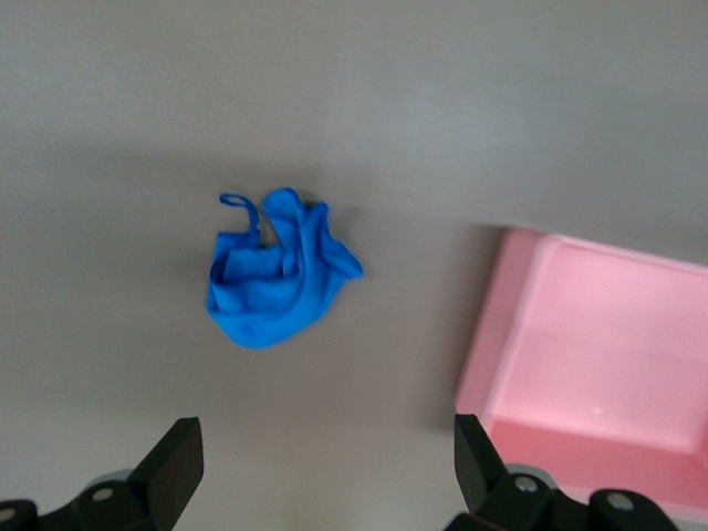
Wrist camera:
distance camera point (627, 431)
Approximately 0.493 metres
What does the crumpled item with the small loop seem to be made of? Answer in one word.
Fabric
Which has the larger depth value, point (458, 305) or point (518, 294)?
Point (458, 305)
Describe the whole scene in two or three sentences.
A crumpled blue cloth with a small loop lies on a plain grey surface. To its right is an empty pink bin, partly cut off by the edge of the photo. Two black gripper fingers reach in from the bottom.
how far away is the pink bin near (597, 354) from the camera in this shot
Approximately 0.464 metres
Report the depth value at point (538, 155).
Approximately 0.410 metres
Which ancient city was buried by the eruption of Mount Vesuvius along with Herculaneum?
Pompeii
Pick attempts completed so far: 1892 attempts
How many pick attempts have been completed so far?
1892 pick attempts have been completed so far.
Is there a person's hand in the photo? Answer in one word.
No
